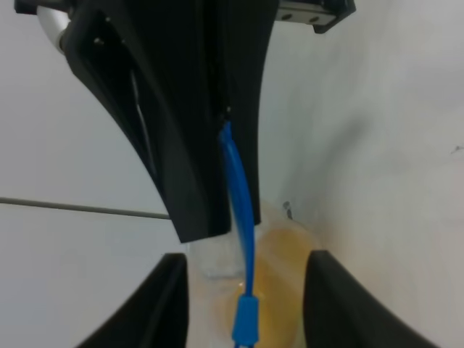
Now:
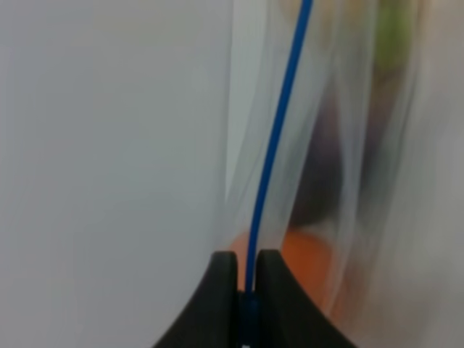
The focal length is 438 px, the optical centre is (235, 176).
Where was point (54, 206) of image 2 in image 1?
out of view
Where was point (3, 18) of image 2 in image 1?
out of view
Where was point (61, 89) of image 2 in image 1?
out of view
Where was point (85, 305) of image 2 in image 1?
out of view
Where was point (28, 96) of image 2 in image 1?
out of view
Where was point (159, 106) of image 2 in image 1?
out of view
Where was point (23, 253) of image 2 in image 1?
out of view
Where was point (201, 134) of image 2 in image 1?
out of view
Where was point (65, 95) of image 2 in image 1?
out of view
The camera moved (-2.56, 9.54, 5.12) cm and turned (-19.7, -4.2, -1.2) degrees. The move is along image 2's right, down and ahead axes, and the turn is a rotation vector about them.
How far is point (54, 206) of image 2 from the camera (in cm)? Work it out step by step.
Same point in image 1: out of view, so can't triangulate
Estimated depth ≈ 41.2 cm
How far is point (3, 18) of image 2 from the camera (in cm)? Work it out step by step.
Same point in image 1: out of view, so can't triangulate
Estimated depth ≈ 41.5 cm
